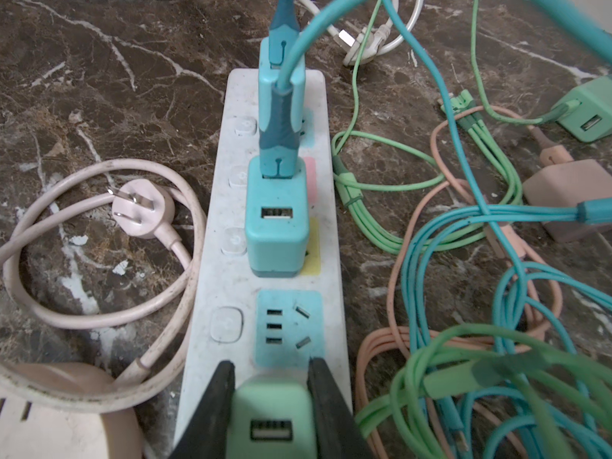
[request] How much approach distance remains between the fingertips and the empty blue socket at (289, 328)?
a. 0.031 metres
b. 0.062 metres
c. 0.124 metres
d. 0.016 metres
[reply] a. 0.031 metres
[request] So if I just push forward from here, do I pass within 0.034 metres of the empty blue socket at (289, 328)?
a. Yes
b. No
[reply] a. Yes
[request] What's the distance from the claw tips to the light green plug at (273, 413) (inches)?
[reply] 0.8 inches.
